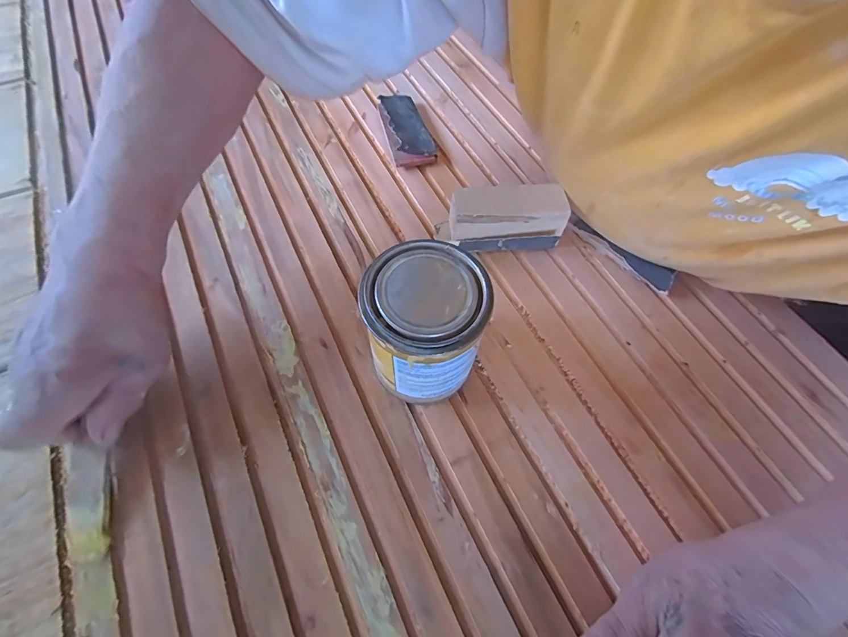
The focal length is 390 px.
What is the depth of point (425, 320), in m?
0.249
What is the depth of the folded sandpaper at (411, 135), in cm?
45.8
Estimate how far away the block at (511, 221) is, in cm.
38.0
